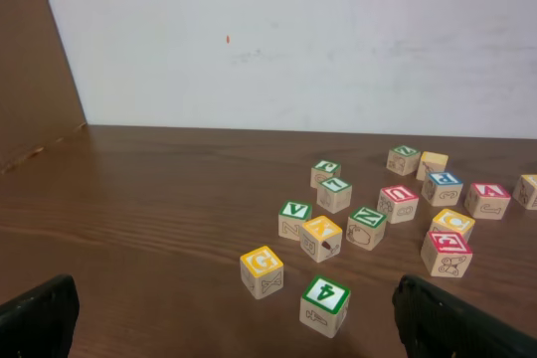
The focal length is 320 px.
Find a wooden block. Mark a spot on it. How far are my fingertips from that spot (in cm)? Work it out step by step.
Where the fingertips would meet: at (229, 293), depth ≈ 9.5 cm
Wooden block: at (326, 294), depth ≈ 25.6 cm
Forward = object depth − fingertip depth = 25.6 − 9.5 = 16.1 cm
Right of the fingertips ≈ 7.5 cm
Down from the fingertips ≈ 5.8 cm
Total distance = √(forward² + right² + down²) = √(16.1² + 7.5² + 5.8²) = 18.7 cm
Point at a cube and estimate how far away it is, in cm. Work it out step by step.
Location: (261, 263)
Edge pixels: (252, 250), (273, 293)
Size in the image = √((273 − 252)² + (293 − 250)²) = 48 px
Real size ≈ 4.3 cm
Distance = focal length × real size ÷ size in the image = 320 × 4.3 ÷ 48 = 28.7 cm
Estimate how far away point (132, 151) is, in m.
0.593
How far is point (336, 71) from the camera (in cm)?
54.3
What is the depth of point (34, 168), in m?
0.562
